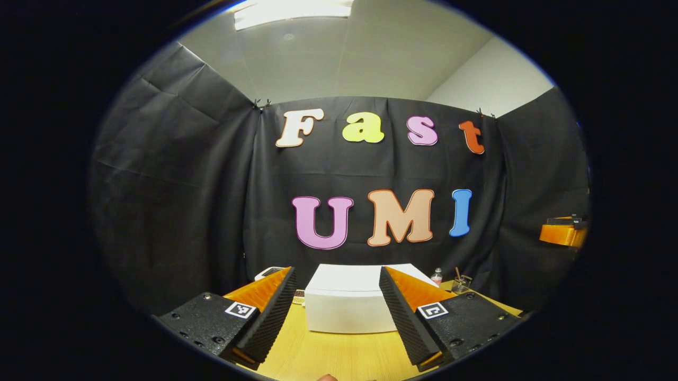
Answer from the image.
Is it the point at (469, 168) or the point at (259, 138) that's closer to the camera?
The point at (469, 168).
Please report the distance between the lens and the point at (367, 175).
Approx. 31.3 in.
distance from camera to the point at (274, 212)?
Approx. 33.2 in.
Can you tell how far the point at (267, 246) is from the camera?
Approx. 32.3 in.
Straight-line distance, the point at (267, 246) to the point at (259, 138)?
Approx. 29.5 in.
